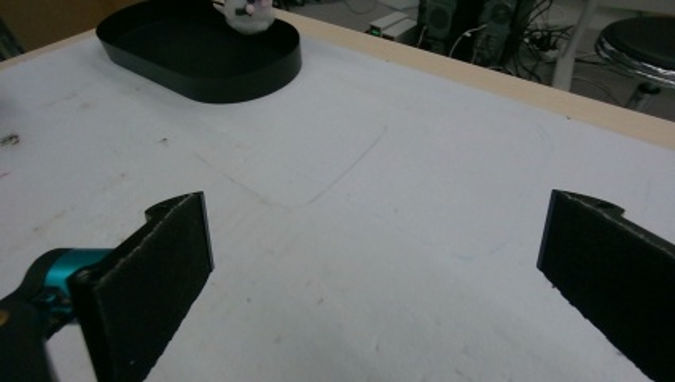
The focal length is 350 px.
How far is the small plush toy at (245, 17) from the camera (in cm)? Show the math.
Physical size ≈ 5.8 cm
Opposite edges: (225, 17), (274, 17)
Size in the image = 274 − 225 = 49 px
Distance = focal length × physical size ÷ size in the image = 350 × 5.8 ÷ 49 = 41.4 cm
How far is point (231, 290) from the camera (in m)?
0.217
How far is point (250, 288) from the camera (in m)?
0.217
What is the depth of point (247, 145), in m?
0.314
